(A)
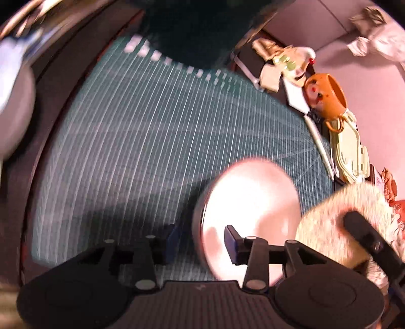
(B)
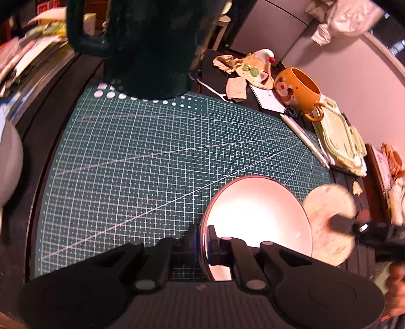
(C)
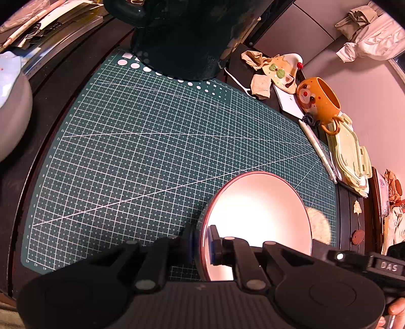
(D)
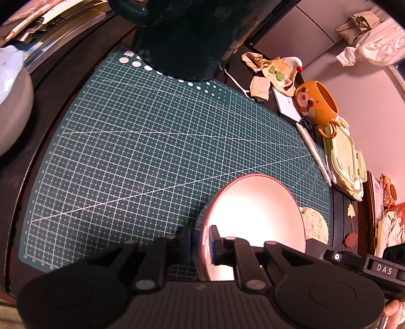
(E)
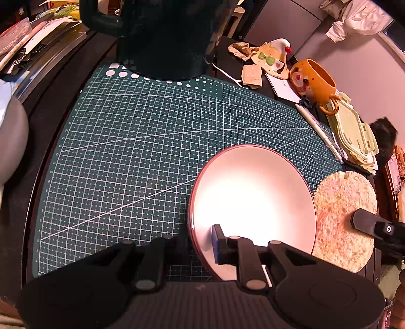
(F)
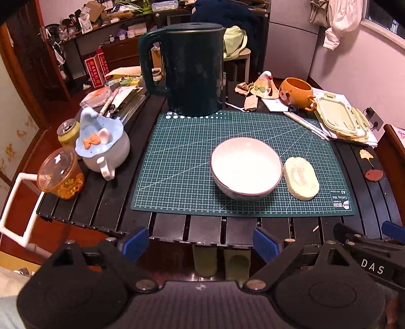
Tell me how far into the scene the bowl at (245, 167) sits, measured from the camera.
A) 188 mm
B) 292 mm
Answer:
B
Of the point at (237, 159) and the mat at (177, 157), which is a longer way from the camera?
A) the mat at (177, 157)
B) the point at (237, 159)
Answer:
A
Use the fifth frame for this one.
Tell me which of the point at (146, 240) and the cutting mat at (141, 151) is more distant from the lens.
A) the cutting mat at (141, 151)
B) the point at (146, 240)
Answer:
A
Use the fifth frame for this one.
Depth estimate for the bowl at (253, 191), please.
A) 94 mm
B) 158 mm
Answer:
B
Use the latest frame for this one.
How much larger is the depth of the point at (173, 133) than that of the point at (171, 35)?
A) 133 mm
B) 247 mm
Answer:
A
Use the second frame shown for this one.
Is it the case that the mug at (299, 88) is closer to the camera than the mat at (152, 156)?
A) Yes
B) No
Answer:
B
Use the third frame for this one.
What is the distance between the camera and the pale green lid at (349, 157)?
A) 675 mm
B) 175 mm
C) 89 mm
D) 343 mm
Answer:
D
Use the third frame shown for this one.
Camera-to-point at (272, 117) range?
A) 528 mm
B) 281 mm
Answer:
B
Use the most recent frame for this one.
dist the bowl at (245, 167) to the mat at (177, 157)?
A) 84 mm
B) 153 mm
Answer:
B
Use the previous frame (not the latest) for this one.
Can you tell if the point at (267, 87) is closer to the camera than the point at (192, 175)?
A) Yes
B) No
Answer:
B
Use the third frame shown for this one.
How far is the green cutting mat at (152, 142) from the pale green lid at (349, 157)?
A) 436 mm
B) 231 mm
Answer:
A
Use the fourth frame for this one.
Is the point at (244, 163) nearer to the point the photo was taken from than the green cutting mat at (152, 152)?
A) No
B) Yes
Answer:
A
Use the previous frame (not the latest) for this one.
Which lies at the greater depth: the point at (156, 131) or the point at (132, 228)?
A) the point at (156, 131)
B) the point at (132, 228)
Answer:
A
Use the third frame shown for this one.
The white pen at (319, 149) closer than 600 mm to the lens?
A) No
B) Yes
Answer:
B
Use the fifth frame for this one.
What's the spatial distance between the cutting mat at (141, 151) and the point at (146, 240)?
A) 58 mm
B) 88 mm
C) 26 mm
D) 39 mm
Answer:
B
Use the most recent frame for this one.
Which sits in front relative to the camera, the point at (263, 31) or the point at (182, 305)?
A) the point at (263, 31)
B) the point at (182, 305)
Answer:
B
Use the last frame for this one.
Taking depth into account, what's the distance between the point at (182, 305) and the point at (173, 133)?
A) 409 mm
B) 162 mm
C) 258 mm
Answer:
A
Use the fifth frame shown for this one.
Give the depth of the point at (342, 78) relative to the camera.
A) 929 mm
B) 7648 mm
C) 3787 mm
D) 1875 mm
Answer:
A
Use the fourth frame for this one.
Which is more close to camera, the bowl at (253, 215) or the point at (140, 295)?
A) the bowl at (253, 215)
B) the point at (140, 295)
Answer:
B
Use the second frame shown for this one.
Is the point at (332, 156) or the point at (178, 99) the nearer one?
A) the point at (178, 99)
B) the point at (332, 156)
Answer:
A
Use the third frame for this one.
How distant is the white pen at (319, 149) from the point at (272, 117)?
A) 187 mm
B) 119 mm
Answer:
B
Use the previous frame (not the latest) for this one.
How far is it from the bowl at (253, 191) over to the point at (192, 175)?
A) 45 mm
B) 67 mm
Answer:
B
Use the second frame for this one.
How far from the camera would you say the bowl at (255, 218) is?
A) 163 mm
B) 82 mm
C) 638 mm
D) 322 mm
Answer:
A
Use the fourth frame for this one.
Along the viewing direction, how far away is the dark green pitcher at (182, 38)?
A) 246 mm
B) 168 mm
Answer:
B
